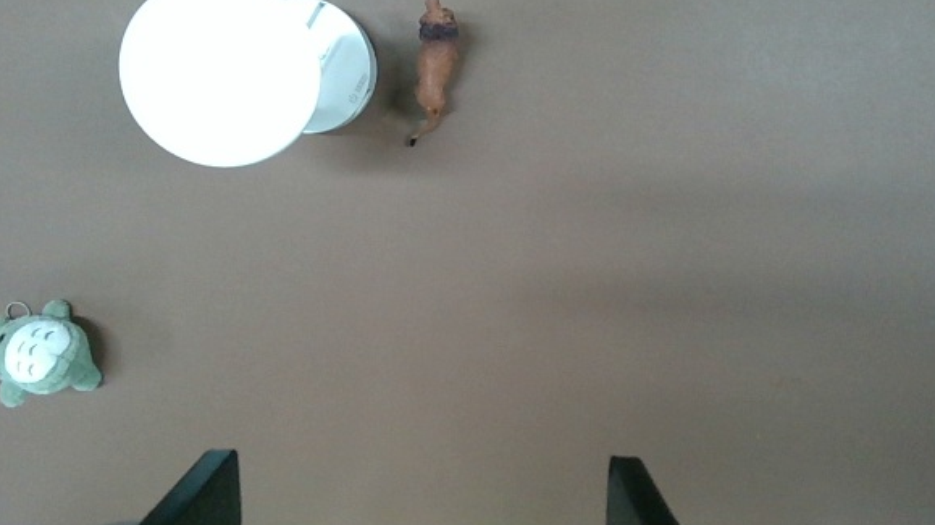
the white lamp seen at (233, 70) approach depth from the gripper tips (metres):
0.224
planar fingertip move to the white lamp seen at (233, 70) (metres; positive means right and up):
-0.128, 0.154
